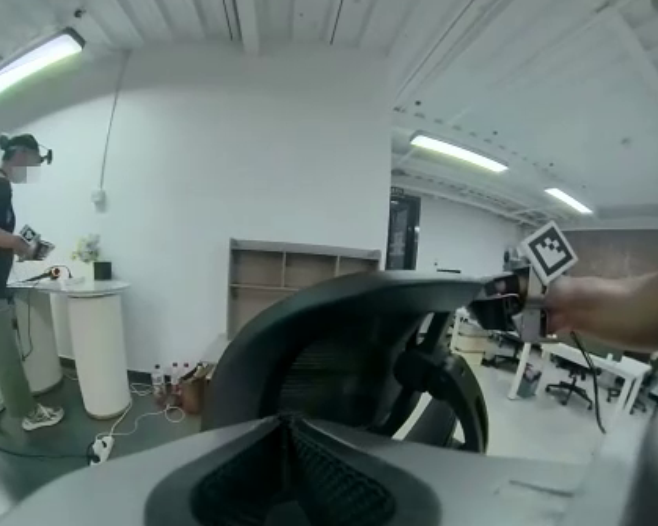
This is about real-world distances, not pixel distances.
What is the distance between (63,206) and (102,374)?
1.345m

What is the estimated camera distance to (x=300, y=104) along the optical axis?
1.491m

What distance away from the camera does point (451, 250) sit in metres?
4.602

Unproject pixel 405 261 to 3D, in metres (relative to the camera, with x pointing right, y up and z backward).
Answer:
(1.461, 0.048, -4.590)

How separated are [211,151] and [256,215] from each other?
530mm

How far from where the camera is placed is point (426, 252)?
14.736 feet

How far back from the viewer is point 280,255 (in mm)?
1428

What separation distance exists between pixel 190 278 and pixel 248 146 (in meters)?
0.928

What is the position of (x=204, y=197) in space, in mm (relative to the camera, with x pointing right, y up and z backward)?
(-756, 440, -1358)

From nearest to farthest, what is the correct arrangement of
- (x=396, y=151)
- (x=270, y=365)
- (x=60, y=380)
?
1. (x=270, y=365)
2. (x=60, y=380)
3. (x=396, y=151)

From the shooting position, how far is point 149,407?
1007mm

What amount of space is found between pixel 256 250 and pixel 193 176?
2.119ft

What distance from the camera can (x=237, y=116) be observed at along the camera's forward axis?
4.603ft

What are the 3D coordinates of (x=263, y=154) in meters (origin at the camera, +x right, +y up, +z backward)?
(-0.392, 0.701, -1.438)

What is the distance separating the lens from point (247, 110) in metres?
1.416

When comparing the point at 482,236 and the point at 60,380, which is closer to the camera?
the point at 60,380

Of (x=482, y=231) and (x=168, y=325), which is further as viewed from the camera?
(x=482, y=231)

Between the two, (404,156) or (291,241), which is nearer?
(291,241)

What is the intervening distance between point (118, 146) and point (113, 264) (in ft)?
2.806

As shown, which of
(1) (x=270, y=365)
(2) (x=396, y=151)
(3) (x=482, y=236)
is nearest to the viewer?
(1) (x=270, y=365)

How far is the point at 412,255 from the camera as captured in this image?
4.485 metres

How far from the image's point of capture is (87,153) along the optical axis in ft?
3.783

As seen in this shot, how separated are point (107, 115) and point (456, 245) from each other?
5.357 metres
